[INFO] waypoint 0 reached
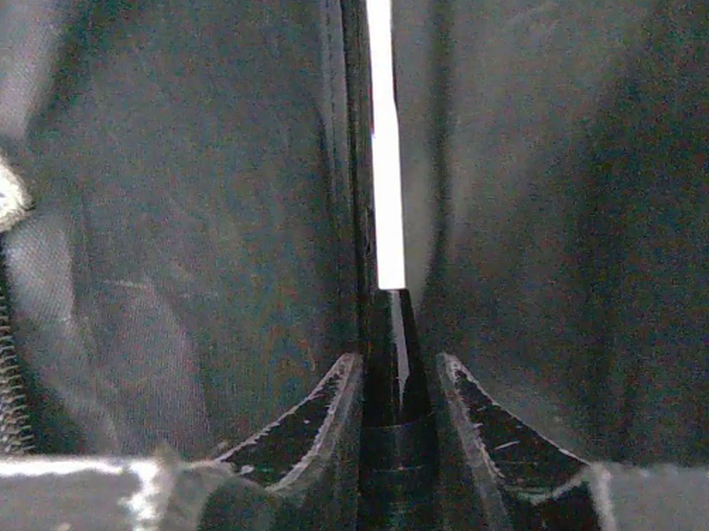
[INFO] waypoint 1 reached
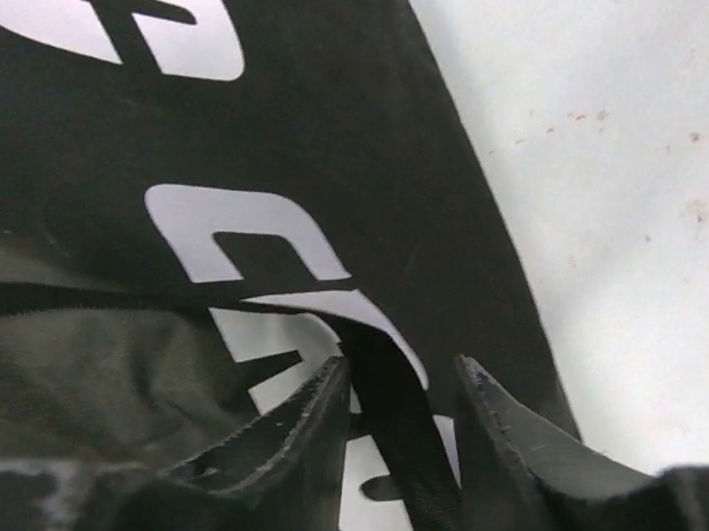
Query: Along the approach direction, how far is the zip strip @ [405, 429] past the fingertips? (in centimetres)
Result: approx. 1.4 cm
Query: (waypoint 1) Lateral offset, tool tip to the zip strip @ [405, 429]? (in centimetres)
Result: right 0.2 cm
